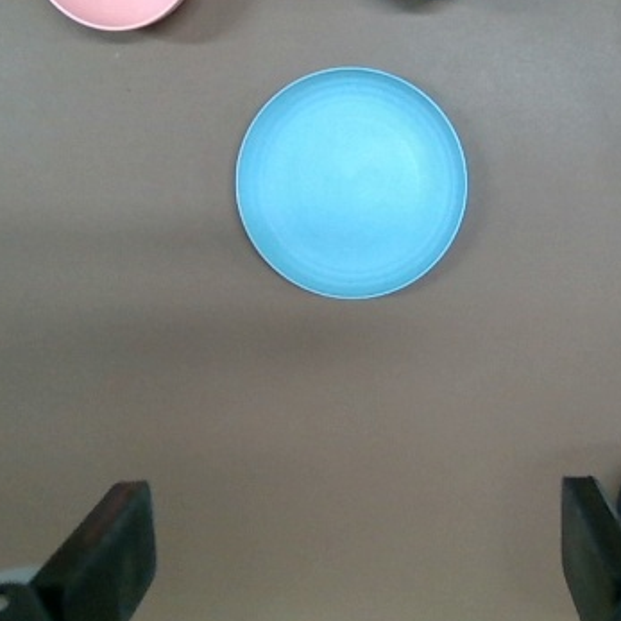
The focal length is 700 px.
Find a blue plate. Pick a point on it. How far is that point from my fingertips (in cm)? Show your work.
Where the fingertips would meet: pixel (359, 487), depth ≈ 16.4 cm
Blue plate: pixel (351, 160), depth ≈ 61.7 cm
Forward = object depth - fingertip depth = 61.7 - 16.4 = 45.3 cm
Right of the fingertips ≈ -3.7 cm
Down from the fingertips ≈ -12.7 cm
Distance = sqrt(forward^2 + right^2 + down^2) = sqrt(45.3^2 + (-3.7)^2 + (-12.7)^2) = 47.2 cm
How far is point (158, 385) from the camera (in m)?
0.649
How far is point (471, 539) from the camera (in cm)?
67.1
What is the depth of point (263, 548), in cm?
67.2
